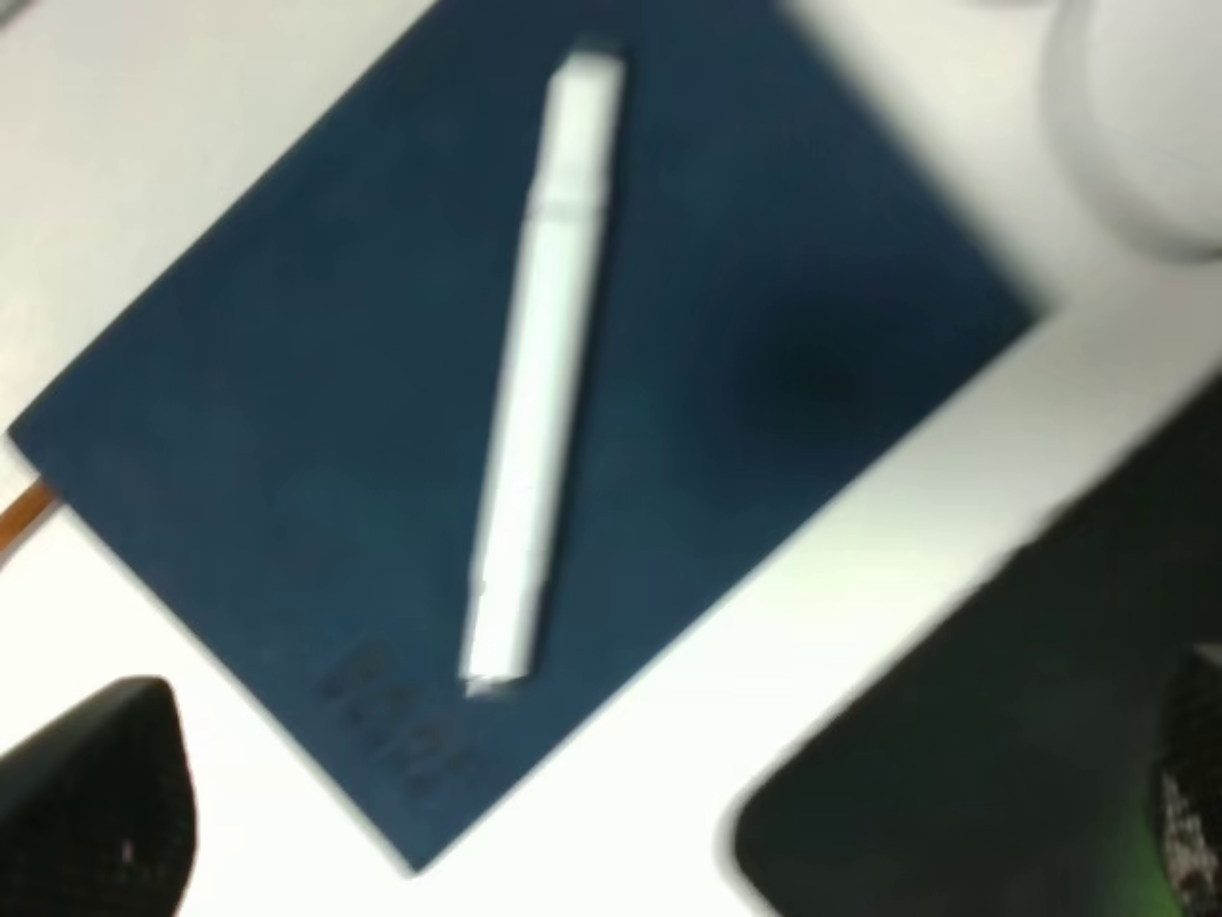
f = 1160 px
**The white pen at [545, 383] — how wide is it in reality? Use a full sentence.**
The white pen at [545, 383] is approximately 2.0cm in width.

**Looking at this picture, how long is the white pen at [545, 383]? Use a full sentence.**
The longest measurement of the white pen at [545, 383] is around 17.2cm.

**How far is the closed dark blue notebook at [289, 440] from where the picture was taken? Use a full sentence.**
The z-distance from the camera to the closed dark blue notebook at [289, 440] is 30.8cm.

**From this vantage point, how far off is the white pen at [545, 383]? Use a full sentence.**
The distance between the lens and the white pen at [545, 383] is 29.6cm.

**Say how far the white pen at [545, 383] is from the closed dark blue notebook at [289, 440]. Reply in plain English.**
Straight-line distance, the white pen at [545, 383] to the closed dark blue notebook at [289, 440]: 7.1cm.

